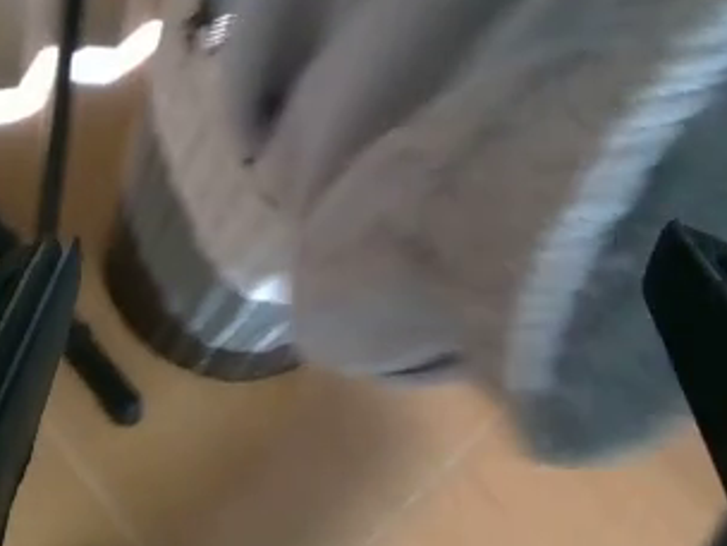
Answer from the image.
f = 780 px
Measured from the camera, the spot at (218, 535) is 33.6 in away.
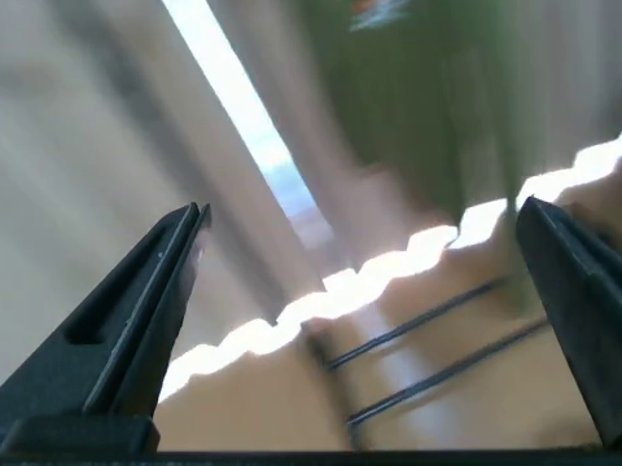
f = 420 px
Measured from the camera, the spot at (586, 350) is 5.0 in away.
